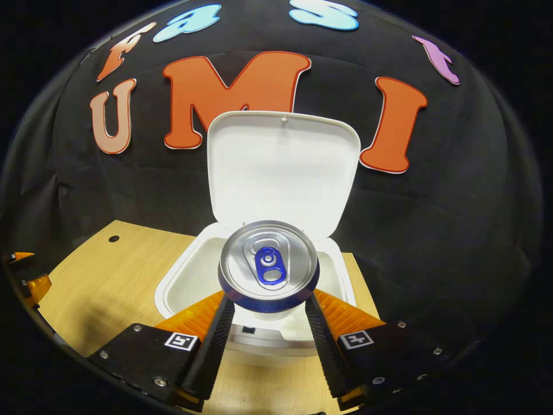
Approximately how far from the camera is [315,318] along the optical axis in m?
0.097

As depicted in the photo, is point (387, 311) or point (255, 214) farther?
point (387, 311)

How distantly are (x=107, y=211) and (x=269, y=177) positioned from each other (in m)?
0.877

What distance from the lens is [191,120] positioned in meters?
0.356

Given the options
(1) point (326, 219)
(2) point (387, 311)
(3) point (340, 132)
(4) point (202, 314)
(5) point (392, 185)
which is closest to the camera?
(4) point (202, 314)

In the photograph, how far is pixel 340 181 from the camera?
0.709 feet

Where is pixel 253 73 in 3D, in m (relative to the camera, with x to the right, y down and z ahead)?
(-0.042, -0.321, 0.289)

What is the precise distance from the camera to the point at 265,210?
0.825ft

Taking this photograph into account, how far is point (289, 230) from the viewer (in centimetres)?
10.8

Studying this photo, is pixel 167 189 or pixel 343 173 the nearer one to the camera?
pixel 343 173

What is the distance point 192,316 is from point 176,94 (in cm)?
47.9

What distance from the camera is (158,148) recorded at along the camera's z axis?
0.407 meters

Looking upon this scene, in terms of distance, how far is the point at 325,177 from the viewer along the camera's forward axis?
217 mm

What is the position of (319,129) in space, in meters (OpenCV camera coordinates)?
(0.049, -0.098, 0.187)

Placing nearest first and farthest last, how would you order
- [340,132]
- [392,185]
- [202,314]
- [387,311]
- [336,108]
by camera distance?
1. [202,314]
2. [340,132]
3. [336,108]
4. [392,185]
5. [387,311]

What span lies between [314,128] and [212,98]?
0.934 ft

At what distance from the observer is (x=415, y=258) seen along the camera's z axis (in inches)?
18.36

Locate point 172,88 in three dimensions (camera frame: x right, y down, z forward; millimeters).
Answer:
(-241, -328, 300)

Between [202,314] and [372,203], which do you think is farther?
[372,203]

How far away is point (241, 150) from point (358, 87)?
326mm

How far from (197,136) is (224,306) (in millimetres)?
415

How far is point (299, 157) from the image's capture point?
20.9 centimetres

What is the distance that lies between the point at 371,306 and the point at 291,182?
1.373ft
